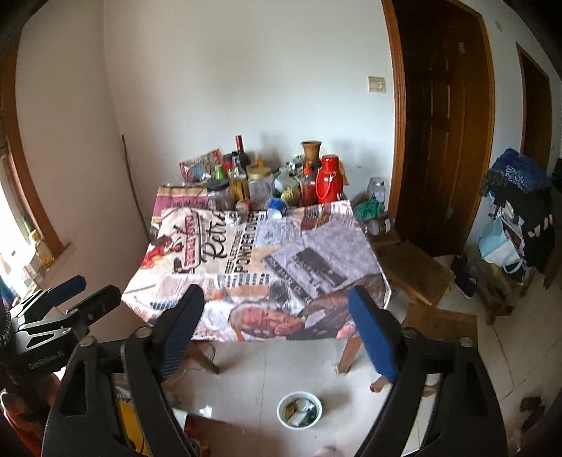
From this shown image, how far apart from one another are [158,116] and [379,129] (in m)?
1.142

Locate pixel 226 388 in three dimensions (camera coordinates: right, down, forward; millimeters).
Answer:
(-249, 805, 886)

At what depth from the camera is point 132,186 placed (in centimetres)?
110.5

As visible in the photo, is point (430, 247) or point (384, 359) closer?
point (384, 359)

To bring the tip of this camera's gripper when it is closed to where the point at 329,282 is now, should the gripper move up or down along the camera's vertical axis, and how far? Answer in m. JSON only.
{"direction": "down", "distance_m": 0.086}

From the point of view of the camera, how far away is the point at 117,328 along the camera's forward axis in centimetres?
85.4

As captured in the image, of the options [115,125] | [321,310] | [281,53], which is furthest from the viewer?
[115,125]

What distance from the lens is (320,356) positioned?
98.8cm

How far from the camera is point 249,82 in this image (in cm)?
81.9

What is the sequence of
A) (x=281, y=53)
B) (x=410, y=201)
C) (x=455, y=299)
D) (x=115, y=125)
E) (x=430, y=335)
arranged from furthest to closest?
(x=410, y=201)
(x=455, y=299)
(x=115, y=125)
(x=281, y=53)
(x=430, y=335)

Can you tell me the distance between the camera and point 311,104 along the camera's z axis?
876 millimetres

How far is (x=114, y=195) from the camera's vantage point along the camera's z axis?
94.3 cm

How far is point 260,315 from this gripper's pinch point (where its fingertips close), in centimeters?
41.3

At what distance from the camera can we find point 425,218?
1714 mm

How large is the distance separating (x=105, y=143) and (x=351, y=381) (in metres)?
1.787

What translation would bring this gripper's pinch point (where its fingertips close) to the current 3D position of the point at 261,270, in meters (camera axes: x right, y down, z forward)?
(-0.036, 0.066, 0.447)

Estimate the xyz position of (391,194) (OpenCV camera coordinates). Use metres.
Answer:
(0.672, -0.220, 1.105)

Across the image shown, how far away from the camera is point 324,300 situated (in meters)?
0.468

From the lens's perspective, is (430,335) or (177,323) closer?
(177,323)

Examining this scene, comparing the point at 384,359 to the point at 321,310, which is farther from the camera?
the point at 321,310

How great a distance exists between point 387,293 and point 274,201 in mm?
482

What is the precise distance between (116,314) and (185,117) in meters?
1.095

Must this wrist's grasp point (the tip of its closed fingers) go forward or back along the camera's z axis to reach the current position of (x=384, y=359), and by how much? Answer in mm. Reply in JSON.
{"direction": "back", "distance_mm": 59}

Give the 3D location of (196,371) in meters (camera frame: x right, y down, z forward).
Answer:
(-0.435, 0.774, 0.970)

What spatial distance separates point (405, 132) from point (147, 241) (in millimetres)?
1655

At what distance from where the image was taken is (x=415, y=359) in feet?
0.191

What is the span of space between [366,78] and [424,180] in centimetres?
130.4
